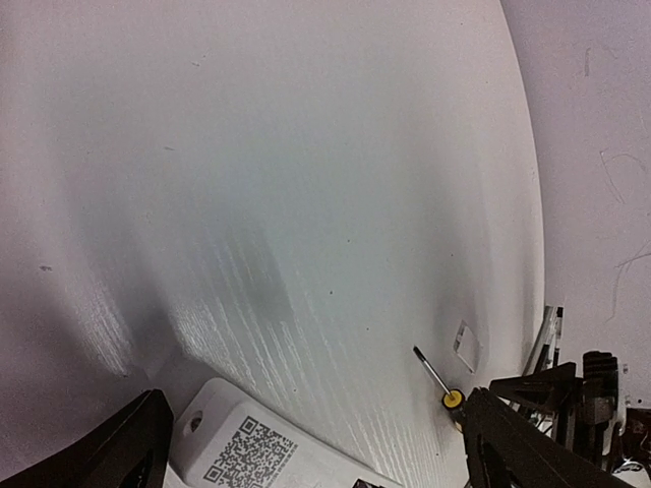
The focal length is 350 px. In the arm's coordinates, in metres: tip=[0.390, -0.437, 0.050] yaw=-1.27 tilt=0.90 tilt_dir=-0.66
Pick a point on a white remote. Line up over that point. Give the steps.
White remote: pixel (231, 442)
Where the gripper would land: (245, 383)
Gap right in the image ≈ -0.021 m
Gap up in the image ≈ -0.009 m
Image right, in the arm's axes = (cos(yaw), sin(yaw)) = (cos(-1.27), sin(-1.27)) = (0.296, -0.955)
Image up, in the arm's axes = (-sin(yaw), cos(yaw)) = (0.955, 0.296)
Move = gap right × image right + gap up × image up = -0.021 × (0.296, -0.955) + (-0.009) × (0.955, 0.296) = (-0.015, 0.017) m
Goal = tip + move = (0.390, -0.437) + (-0.015, 0.017) = (0.375, -0.420) m
Length of the move = √((-0.015)² + 0.017²) = 0.023 m
Lined up already (within 0.02 m)? 0.023 ≥ 0.02, so no
